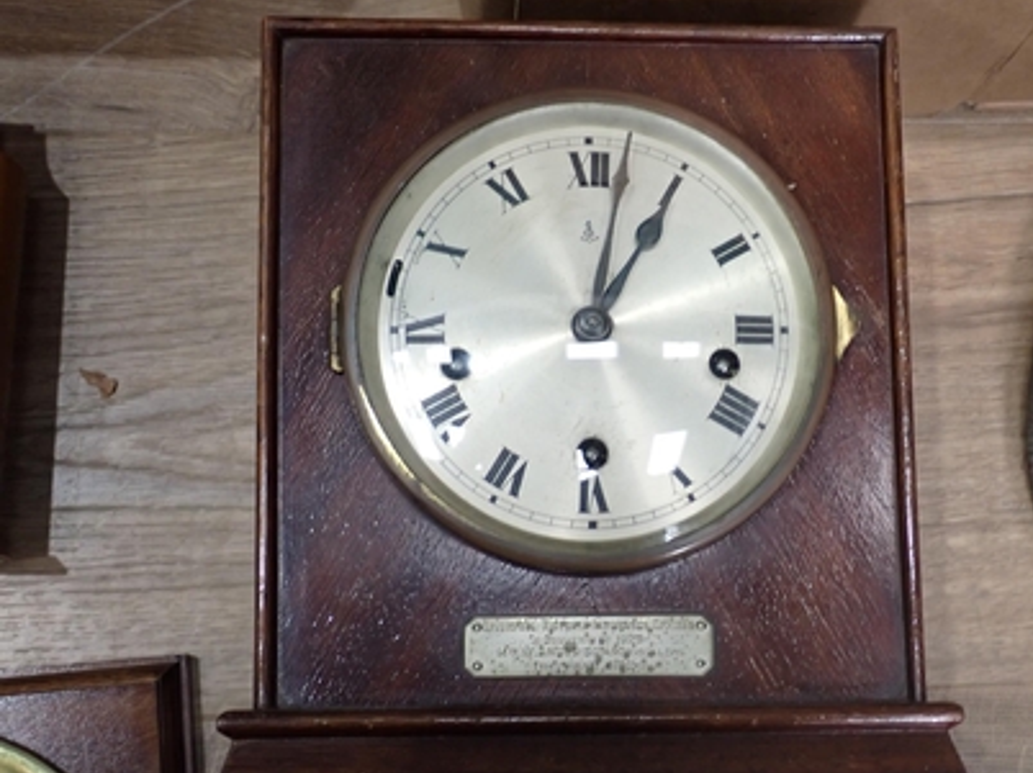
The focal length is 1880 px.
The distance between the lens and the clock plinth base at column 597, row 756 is 65.2 cm.
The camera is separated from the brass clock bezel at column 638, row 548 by 67.2 cm.
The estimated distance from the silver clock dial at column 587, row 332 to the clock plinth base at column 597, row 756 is 15.2 cm.
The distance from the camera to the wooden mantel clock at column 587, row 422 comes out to 68.1 cm.
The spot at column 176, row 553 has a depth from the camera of 79.0 cm.
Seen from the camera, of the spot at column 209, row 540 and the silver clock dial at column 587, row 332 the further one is the spot at column 209, row 540.
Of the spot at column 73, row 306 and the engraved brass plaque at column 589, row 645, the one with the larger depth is the spot at column 73, row 306.
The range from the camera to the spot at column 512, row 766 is 64.8 cm.
